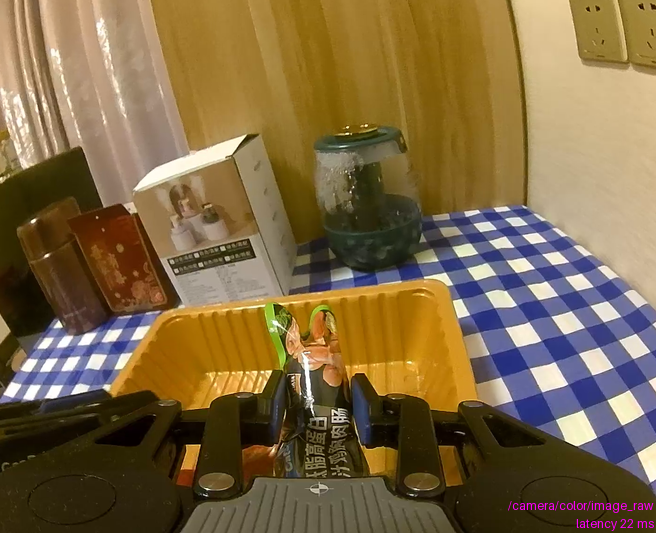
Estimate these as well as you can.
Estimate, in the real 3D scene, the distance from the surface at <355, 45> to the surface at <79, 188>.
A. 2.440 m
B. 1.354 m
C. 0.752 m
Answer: C. 0.752 m
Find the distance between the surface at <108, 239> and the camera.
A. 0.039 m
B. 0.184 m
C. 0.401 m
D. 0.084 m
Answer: C. 0.401 m
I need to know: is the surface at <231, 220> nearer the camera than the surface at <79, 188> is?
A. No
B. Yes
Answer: B. Yes
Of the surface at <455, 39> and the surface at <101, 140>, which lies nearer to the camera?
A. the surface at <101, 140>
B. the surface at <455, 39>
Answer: B. the surface at <455, 39>
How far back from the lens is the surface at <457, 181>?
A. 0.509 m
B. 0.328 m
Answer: A. 0.509 m
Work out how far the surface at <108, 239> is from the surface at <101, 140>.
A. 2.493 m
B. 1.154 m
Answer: B. 1.154 m
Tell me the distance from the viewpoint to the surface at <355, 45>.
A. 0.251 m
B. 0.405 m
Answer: B. 0.405 m
